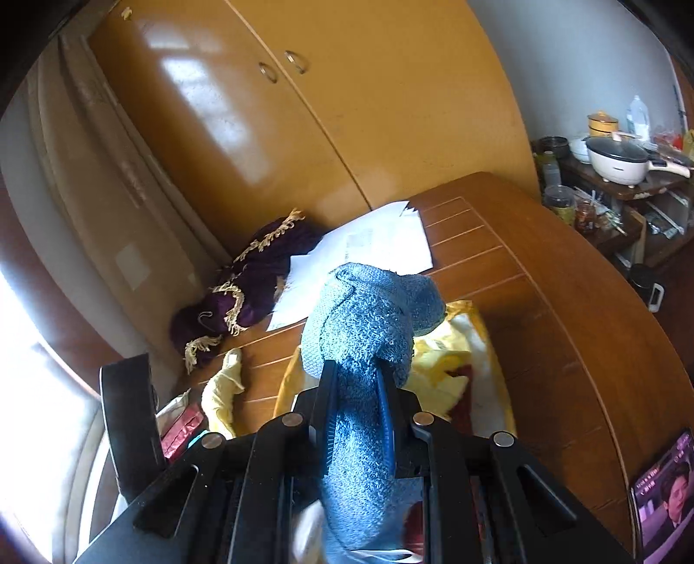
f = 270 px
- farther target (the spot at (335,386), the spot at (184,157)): spot at (184,157)
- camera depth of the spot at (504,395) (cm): 15
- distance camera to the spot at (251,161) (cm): 53
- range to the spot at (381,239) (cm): 47
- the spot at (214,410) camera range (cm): 30
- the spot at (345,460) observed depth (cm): 10
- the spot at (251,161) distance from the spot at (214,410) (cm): 52
